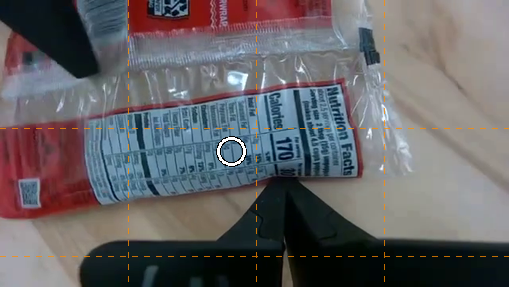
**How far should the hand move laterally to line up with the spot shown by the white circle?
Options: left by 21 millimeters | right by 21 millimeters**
left by 21 millimeters

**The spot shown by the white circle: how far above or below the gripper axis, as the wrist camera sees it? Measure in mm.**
Up by 16 millimeters.

